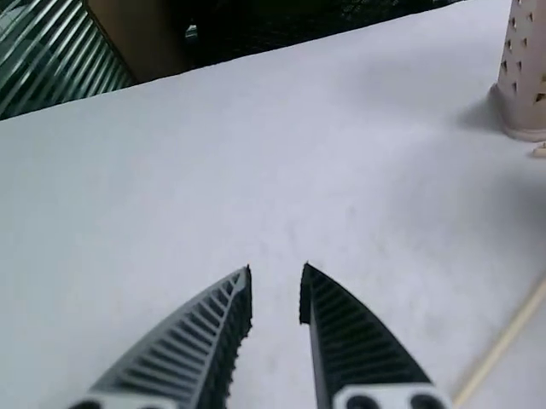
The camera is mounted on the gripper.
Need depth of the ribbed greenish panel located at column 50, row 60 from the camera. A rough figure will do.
approximately 30 inches
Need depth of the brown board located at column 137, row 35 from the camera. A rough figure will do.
approximately 41 inches
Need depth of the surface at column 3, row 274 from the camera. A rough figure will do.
approximately 13 inches
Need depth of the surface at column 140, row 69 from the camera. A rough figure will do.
approximately 43 inches
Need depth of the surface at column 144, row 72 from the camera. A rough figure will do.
approximately 43 inches
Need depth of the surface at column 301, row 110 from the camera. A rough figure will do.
approximately 14 inches
